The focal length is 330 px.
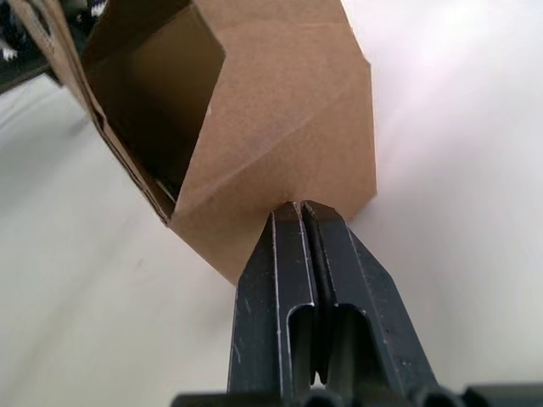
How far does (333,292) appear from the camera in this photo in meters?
0.061

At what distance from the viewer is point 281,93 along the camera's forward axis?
0.080m

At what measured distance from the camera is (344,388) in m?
0.061

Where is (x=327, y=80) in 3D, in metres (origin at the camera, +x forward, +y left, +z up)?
(0.086, -0.015, 0.031)

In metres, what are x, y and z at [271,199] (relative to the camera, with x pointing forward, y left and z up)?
(0.090, 0.000, 0.000)

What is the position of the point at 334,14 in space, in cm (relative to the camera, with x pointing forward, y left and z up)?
(8.3, -1.6, 4.7)

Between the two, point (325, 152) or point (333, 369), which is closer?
point (333, 369)

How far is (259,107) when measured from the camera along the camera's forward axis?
7.8 centimetres

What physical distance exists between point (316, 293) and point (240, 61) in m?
0.052

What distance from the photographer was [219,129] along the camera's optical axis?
2.94 inches

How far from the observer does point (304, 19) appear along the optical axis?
79mm

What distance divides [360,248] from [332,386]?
0.091 ft

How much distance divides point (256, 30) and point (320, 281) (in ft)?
0.184

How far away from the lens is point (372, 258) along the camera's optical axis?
68 millimetres

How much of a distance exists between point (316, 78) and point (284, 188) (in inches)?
1.17

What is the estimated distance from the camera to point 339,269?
0.212 feet

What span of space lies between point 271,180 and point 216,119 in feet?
0.071

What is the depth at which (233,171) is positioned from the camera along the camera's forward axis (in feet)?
0.257

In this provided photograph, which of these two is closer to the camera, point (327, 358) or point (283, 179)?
point (327, 358)

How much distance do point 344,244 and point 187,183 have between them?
3.7cm
